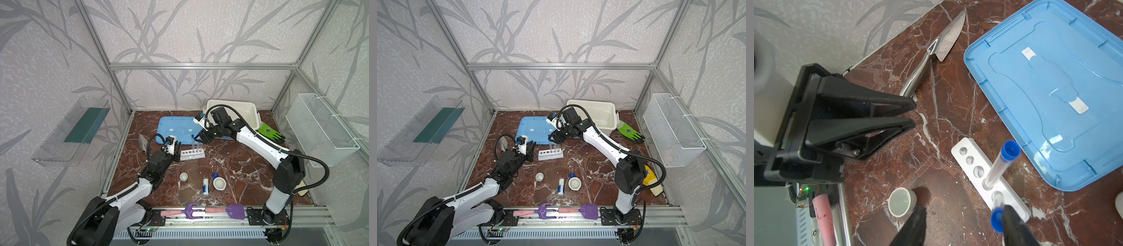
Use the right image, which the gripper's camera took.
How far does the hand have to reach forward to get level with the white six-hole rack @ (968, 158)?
About 154 mm
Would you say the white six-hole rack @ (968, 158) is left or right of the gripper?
Right
